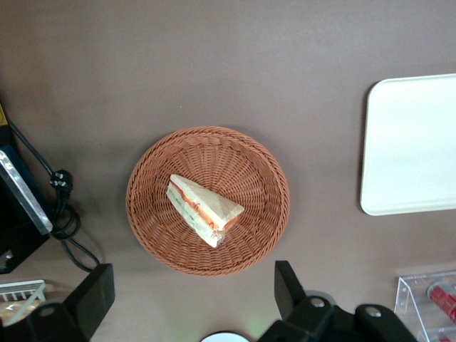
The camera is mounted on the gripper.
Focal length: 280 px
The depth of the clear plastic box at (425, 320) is 662 millimeters.
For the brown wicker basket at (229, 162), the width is 288 millimeters.
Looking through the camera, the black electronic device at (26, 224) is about 489 millimeters away.
